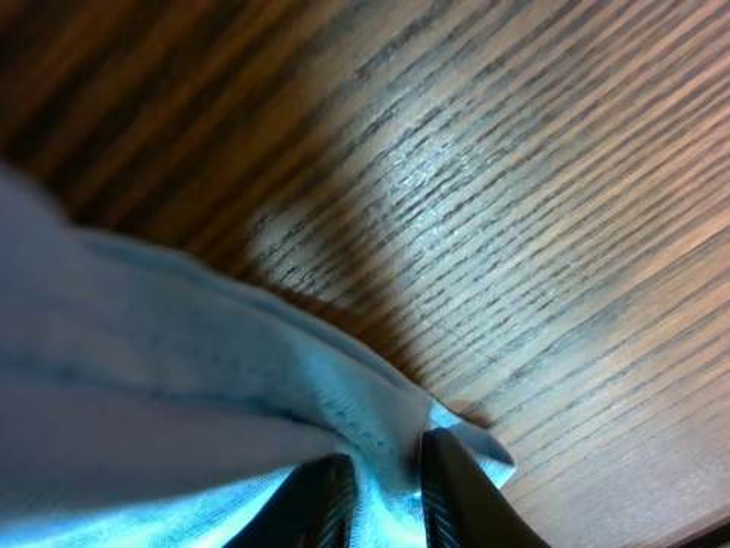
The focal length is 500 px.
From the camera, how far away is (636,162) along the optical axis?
0.071 metres

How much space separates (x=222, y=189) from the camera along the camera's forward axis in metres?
0.059

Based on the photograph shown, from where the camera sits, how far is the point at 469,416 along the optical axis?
0.341ft

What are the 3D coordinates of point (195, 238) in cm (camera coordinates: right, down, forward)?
(-2.1, -0.4, 6.3)

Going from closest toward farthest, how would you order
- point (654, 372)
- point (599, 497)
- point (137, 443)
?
point (137, 443), point (654, 372), point (599, 497)

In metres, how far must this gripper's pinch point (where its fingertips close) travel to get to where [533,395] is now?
0.035

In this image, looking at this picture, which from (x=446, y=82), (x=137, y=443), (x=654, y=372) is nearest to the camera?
(x=446, y=82)

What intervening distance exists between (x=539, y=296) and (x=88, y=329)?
69 mm

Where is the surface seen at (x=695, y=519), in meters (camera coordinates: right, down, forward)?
(0.135, 0.100, 0.194)

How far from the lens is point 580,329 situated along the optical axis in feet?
0.306

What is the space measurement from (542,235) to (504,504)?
0.039 metres

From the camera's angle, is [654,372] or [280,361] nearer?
[280,361]

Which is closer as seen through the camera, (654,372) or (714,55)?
(714,55)

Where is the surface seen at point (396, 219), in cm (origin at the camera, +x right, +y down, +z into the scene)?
(0.4, -0.7, 6.8)

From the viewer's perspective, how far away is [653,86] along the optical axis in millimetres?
63

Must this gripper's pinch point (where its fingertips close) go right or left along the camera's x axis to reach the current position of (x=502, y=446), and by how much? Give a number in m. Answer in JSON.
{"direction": "right", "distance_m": 0.029}

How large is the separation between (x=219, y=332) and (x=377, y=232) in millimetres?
26

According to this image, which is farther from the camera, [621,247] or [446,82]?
[621,247]

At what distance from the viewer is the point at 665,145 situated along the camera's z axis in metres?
0.070

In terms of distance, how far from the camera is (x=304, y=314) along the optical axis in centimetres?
7.5

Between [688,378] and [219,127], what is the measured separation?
120mm

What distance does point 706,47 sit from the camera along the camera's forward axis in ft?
0.201

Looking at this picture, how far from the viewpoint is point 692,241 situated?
0.084 metres

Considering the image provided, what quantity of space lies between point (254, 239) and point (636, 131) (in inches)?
2.15

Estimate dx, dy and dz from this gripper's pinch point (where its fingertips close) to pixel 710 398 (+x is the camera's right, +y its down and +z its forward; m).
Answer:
(0.088, -0.002, 0.031)

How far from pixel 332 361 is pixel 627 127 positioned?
55mm

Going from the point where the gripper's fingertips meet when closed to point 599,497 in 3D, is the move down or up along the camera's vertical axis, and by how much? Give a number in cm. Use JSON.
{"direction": "down", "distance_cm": 3.6}
